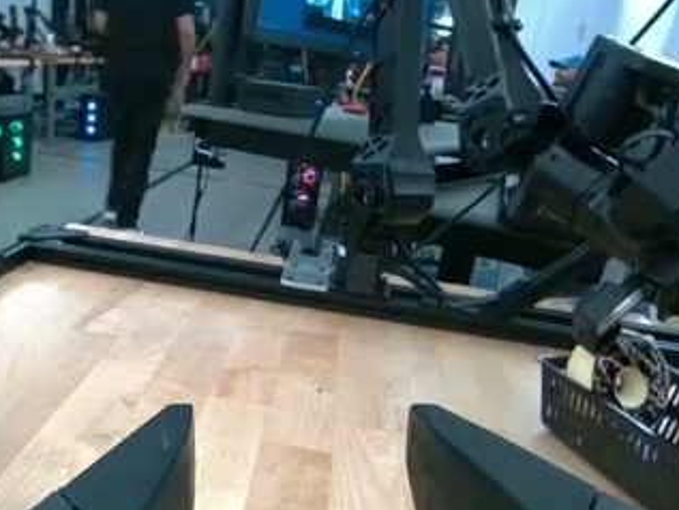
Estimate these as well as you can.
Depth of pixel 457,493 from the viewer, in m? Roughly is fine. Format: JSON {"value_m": 0.09}
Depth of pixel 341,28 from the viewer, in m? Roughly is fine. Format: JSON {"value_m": 1.28}
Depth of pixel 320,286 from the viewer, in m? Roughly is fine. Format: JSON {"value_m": 0.74}
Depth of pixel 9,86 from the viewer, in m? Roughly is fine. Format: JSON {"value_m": 4.75}
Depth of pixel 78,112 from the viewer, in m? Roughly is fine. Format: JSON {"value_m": 5.29}
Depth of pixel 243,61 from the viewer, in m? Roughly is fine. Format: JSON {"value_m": 1.19}
